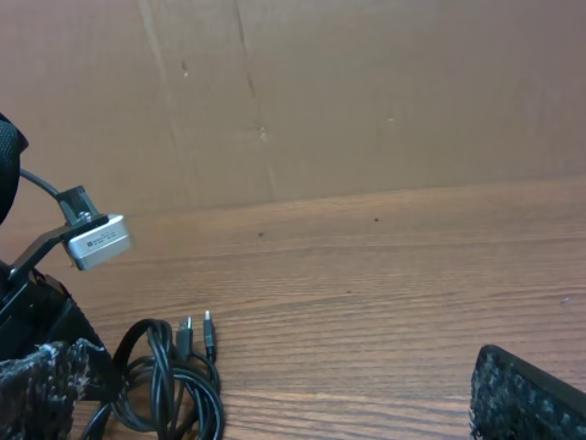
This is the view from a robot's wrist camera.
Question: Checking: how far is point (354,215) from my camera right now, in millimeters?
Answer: 558 mm

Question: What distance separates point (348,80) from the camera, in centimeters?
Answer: 56 cm

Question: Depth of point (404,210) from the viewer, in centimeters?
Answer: 55 cm

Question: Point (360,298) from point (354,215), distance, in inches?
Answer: 7 in

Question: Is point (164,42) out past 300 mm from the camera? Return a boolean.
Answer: true

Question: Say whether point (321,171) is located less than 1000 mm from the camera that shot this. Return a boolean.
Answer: true

